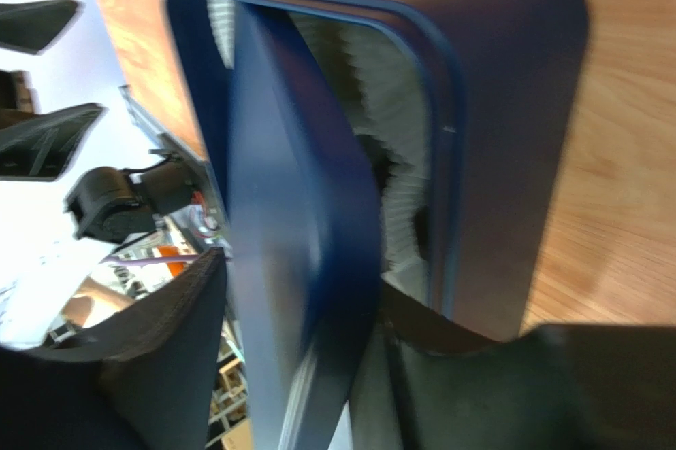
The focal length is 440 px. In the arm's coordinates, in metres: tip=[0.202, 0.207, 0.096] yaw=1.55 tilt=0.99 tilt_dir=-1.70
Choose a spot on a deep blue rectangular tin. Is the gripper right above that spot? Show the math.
Deep blue rectangular tin: at (504, 114)
Where the gripper would land: (384, 198)
Error right in the picture ≈ 0.036 m
Error up in the picture ≈ 0.061 m
Picture right, in the arm's axes = (cos(yaw), sin(yaw)) = (cos(1.55), sin(1.55)) = (0.021, 1.000)
Picture up, in the arm's axes = (-sin(yaw), cos(yaw)) = (-1.000, 0.021)
Move = error right · picture right + error up · picture up = 0.036 · (0.021, 1.000) + 0.061 · (-1.000, 0.021) = (-0.060, 0.037) m
Goal = tip + move = (0.202, 0.207) + (-0.060, 0.037) = (0.142, 0.244) m
Length of the move = √((-0.060)² + 0.037²) = 0.070 m
Lined up (within 0.02 m)? 0.070 ≥ 0.02, so no
